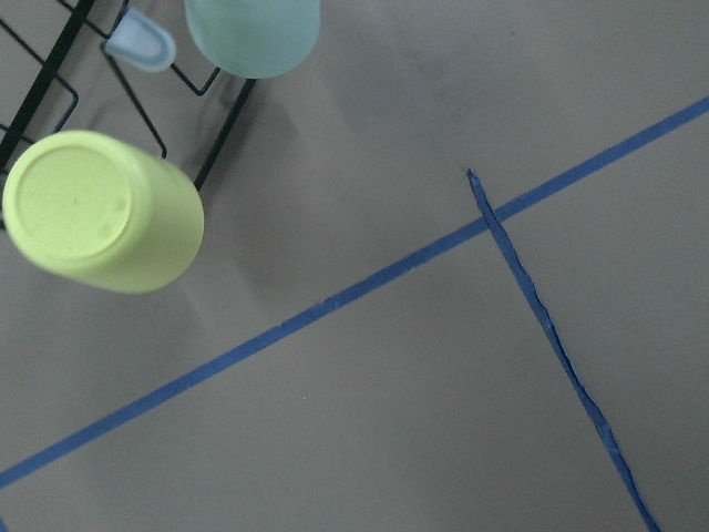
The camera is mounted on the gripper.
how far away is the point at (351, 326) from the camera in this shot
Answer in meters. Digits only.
0.359
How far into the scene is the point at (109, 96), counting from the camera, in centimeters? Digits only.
36.3
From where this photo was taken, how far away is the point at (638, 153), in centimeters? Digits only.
36.4
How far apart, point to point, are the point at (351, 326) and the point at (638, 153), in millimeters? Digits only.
237
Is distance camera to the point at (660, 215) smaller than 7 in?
No.
